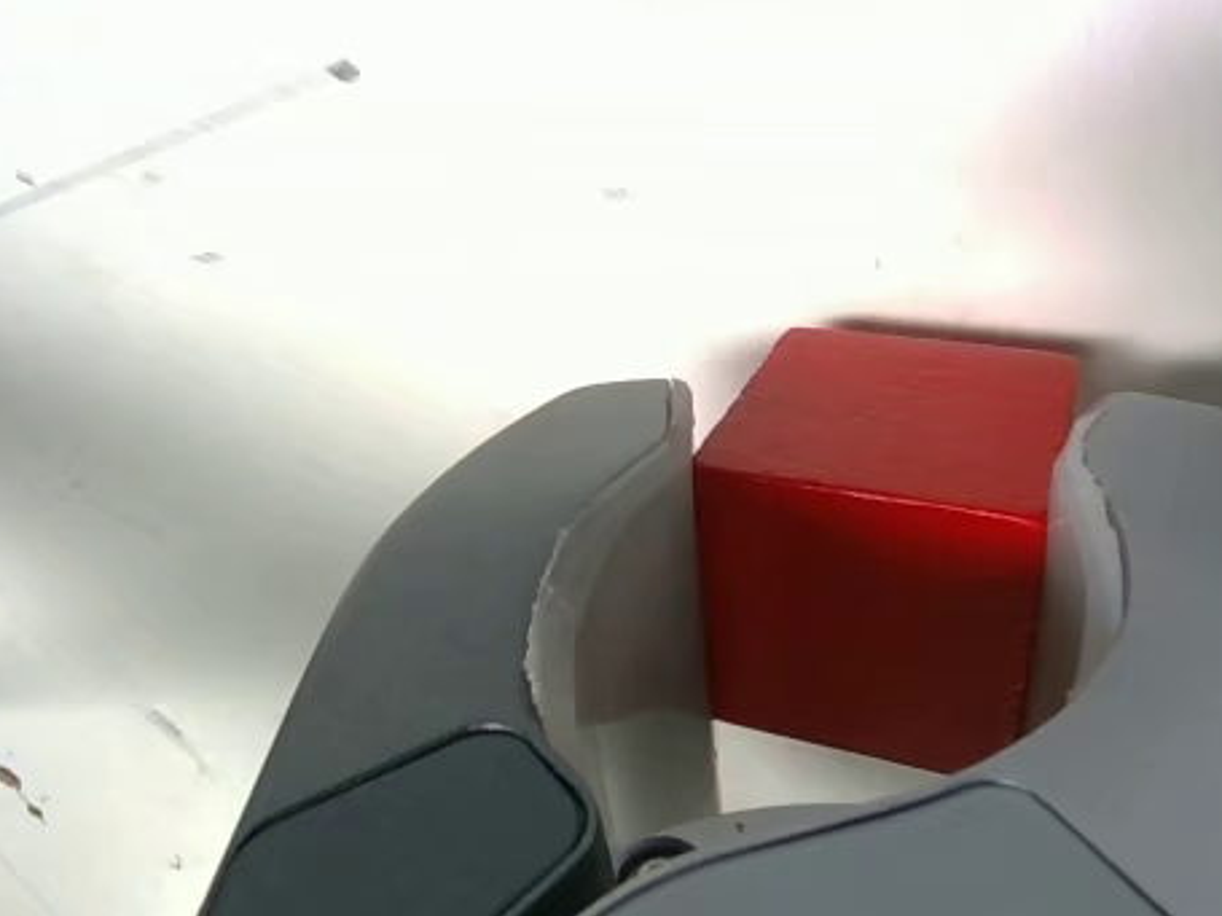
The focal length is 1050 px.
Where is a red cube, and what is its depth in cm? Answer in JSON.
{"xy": [874, 476], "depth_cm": 11.3}
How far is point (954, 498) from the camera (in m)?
0.109
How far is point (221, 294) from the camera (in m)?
0.201
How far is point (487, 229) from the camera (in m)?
0.173
